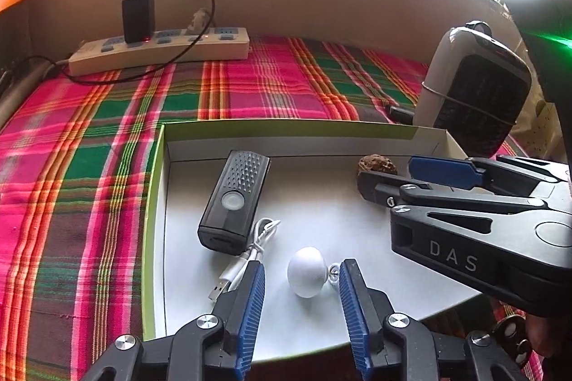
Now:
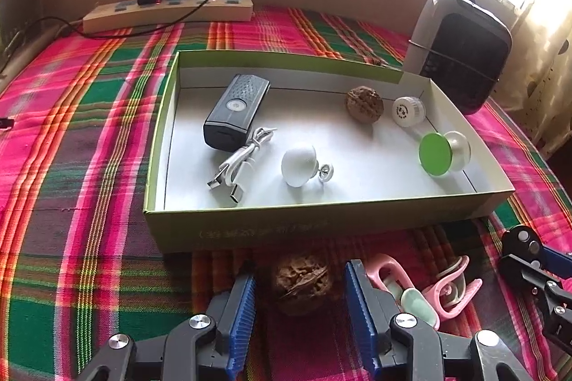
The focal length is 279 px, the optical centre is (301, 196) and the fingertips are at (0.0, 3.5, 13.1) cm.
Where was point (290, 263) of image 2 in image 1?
out of view
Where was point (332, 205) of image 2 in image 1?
[342, 345]
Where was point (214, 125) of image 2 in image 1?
[209, 231]
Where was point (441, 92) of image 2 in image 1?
[457, 145]
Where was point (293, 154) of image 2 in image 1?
[300, 268]
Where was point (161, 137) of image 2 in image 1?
[152, 236]
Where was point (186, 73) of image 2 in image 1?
[175, 147]
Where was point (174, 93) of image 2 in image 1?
[163, 176]
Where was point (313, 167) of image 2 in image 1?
[323, 279]
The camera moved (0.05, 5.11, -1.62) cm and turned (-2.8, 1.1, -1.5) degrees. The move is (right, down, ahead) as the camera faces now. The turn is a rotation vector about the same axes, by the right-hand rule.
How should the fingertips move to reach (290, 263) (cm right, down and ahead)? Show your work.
Same point in image 1: out of view, so can't triangulate
Depth: about 11.2 cm
Right of the camera = (x - centre x) * depth / focal length = (290 - 301) * 11.2 / 279 = -0.4 cm
Down from the camera = (y - centre y) * depth / focal length = (263 - 196) * 11.2 / 279 = 2.7 cm
Offset = (right, down, depth) - fingertips = (-0.4, 2.7, 11.2) - (0.0, 3.5, 13.1) = (-0.4, -0.8, -1.9) cm
Between the fingers? maybe
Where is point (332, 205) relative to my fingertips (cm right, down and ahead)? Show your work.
Same point in image 1: (342, 345)
Lens distortion: too large to triangulate
Depth: about 11.8 cm
Right of the camera = (x - centre x) * depth / focal length = (332 - 301) * 11.8 / 279 = 1.3 cm
Down from the camera = (y - centre y) * depth / focal length = (205 - 196) * 11.8 / 279 = 0.4 cm
Offset = (right, down, depth) - fingertips = (1.3, 0.4, 11.8) - (0.0, 3.5, 13.1) = (1.3, -3.1, -1.3) cm
Between the fingers? no
